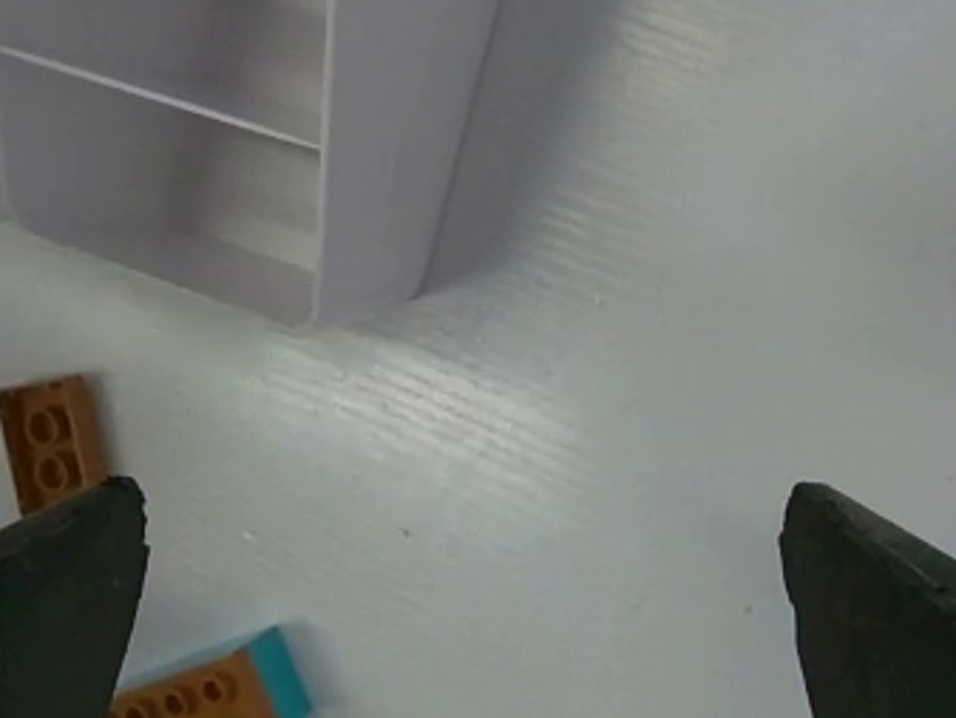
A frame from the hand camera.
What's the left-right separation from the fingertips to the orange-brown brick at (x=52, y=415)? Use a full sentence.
The off-center distance of the orange-brown brick at (x=52, y=415) from the gripper centerline is 14.7 cm to the left.
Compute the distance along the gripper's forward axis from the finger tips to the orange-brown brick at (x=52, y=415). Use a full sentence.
In the pointing direction, the distance still to close between the jaws and the orange-brown brick at (x=52, y=415) is 14.5 cm.
